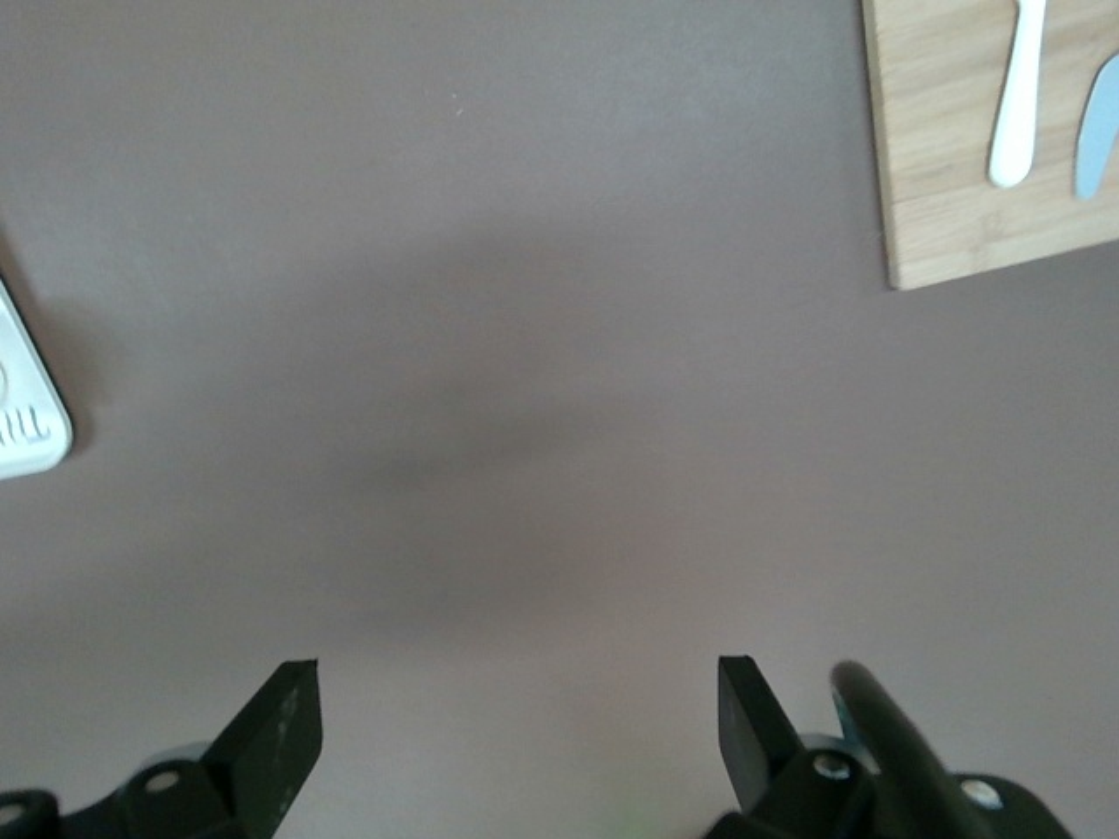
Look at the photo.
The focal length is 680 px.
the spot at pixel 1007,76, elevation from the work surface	0.6 in
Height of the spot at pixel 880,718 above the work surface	14.0 in
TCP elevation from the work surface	12.2 in
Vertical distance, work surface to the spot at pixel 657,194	0.0 in
